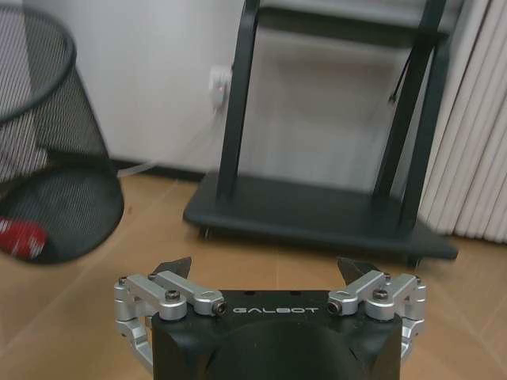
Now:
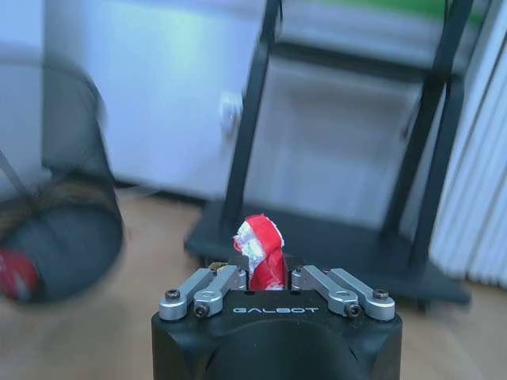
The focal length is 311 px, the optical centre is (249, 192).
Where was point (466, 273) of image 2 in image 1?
[453, 228]
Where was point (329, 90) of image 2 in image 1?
[318, 57]
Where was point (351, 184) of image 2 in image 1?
[342, 151]
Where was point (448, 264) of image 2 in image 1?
[436, 222]
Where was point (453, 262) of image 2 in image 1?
[441, 219]
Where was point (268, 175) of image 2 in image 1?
[261, 146]
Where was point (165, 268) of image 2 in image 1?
[166, 240]
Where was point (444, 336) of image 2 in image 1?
[431, 288]
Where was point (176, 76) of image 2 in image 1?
[162, 49]
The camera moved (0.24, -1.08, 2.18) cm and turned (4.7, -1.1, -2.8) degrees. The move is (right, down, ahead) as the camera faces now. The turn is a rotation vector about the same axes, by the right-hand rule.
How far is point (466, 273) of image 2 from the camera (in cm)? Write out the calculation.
Match in image 1: (453, 228)
Lens distortion: small
With the camera's turn undone = (453, 228) rotated by (-4.7, 1.1, 2.8) degrees = (462, 265)
Shift in y = 265 - 273 = -8 px, too small to triangulate
Estimated depth: about 97.5 cm
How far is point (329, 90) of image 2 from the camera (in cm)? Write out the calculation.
Match in image 1: (318, 57)
Lens distortion: small
With the camera's turn undone = (318, 57) rotated by (-4.7, 1.1, 2.8) degrees = (328, 89)
Shift in x = 328 - 329 = -1 px, too small to triangulate
Estimated depth: about 103.2 cm
